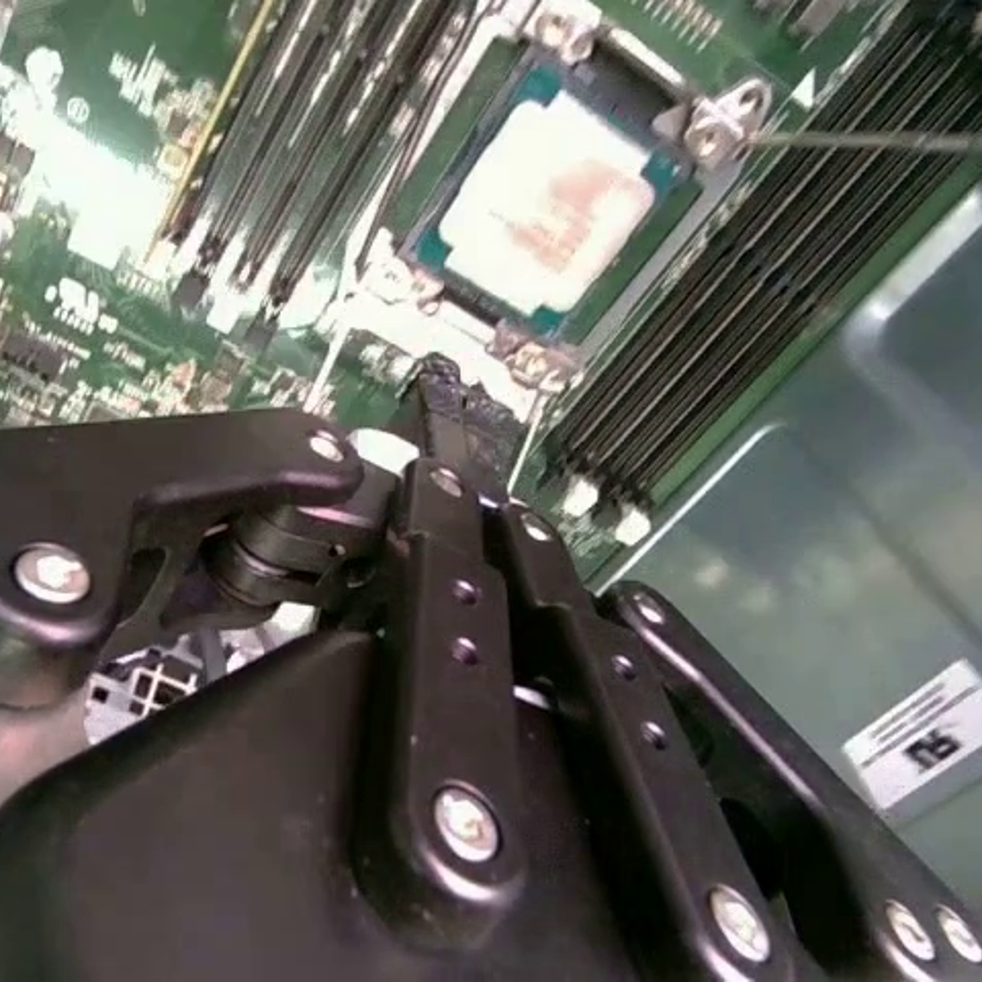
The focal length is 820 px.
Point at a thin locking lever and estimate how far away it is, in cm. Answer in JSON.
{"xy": [882, 138], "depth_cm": 19.6}
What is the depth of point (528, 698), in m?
0.094
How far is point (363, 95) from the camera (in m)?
0.193
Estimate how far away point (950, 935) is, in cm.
8.1
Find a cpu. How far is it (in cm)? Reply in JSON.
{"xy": [555, 201], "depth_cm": 20.0}
